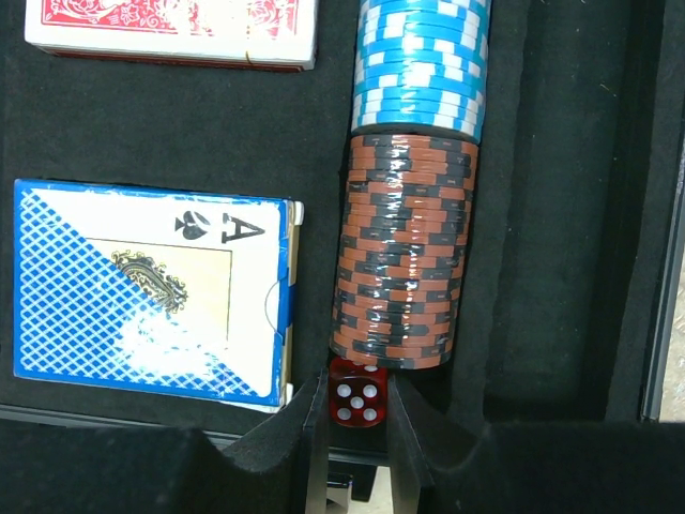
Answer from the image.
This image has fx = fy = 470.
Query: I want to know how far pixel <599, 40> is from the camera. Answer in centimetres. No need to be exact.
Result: 16 cm
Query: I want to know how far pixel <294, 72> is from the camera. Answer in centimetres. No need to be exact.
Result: 15 cm
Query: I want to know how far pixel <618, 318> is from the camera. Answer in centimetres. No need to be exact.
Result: 15 cm
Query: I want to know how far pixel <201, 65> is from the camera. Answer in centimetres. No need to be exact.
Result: 15 cm
